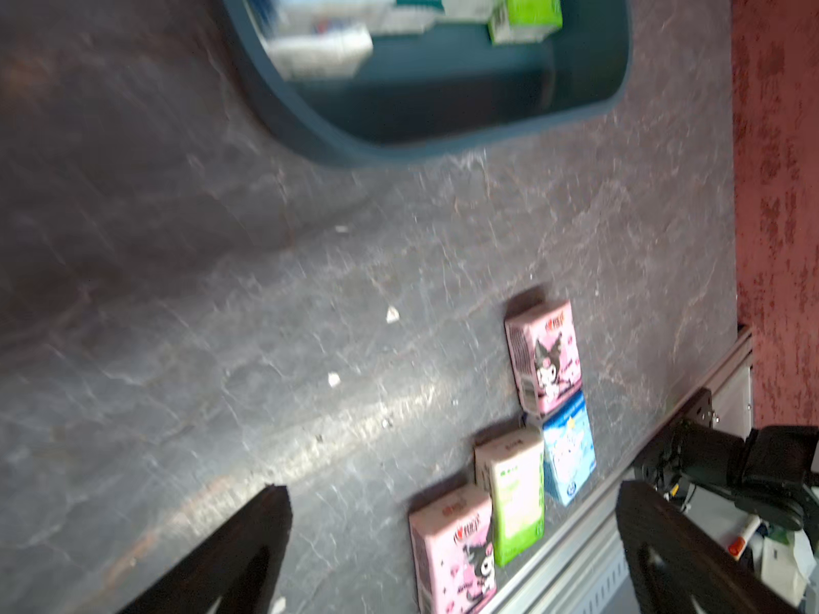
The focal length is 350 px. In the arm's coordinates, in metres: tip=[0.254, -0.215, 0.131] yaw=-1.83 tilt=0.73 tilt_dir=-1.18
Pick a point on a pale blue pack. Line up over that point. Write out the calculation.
Pale blue pack: pixel (566, 429)
Spot straight below the gripper: (328, 391)
Error right in the picture ≈ 0.179 m
Error up in the picture ≈ -0.053 m
Picture right, in the arm's axes = (cos(yaw), sin(yaw)) = (cos(-1.83), sin(-1.83)) = (-0.256, -0.967)
Picture up, in the arm's axes = (-sin(yaw), cos(yaw)) = (0.967, -0.256)
Move = error right × picture right + error up × picture up = 0.179 × (-0.256, -0.967) + (-0.053) × (0.967, -0.256) = (-0.097, -0.160) m
Target = tip + move = (0.254, -0.215) + (-0.097, -0.160) = (0.157, -0.375) m
Length of the move = √((-0.097)² + (-0.160)²) = 0.187 m
Lined up before the move (within 0.02 m)? 0.187 ≥ 0.02, so no
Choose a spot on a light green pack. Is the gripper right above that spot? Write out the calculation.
Light green pack: pixel (528, 22)
Spot straight below the gripper: (328, 391)
Error right in the picture ≈ 0.123 m
Error up in the picture ≈ 0.217 m
Picture right, in the arm's axes = (cos(yaw), sin(yaw)) = (cos(-1.83), sin(-1.83)) = (-0.256, -0.967)
Picture up, in the arm's axes = (-sin(yaw), cos(yaw)) = (0.967, -0.256)
Move = error right × picture right + error up × picture up = 0.123 × (-0.256, -0.967) + 0.217 × (0.967, -0.256) = (0.178, -0.174) m
Target = tip + move = (0.254, -0.215) + (0.178, -0.174) = (0.432, -0.389) m
Length of the move = √(0.178² + (-0.174)²) = 0.249 m
Lined up (within 0.02 m)? 0.249 ≥ 0.02, so no
